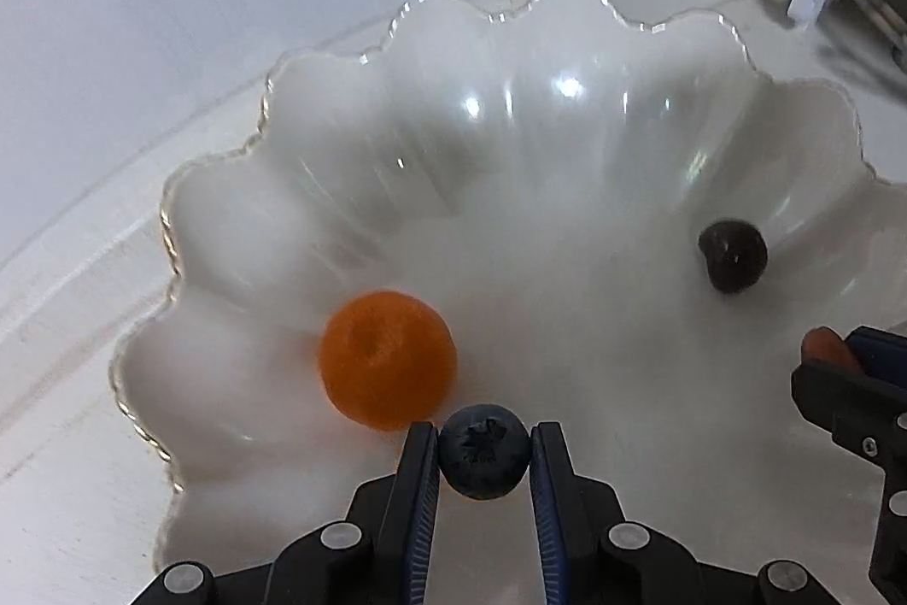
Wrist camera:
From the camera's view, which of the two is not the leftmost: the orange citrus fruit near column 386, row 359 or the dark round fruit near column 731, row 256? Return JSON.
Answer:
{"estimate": "the dark round fruit"}
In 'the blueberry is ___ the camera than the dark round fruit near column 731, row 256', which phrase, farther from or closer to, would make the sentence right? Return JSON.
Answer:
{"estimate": "closer to"}
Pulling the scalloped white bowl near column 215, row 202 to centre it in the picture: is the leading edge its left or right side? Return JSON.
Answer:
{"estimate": "right"}
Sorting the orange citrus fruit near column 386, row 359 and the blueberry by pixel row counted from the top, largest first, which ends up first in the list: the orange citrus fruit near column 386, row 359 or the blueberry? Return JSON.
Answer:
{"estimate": "the blueberry"}
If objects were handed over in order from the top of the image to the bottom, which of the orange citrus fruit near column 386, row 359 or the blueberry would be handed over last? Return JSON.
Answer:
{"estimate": "the blueberry"}
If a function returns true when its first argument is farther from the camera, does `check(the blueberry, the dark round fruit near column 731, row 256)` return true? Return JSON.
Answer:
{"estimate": "no"}
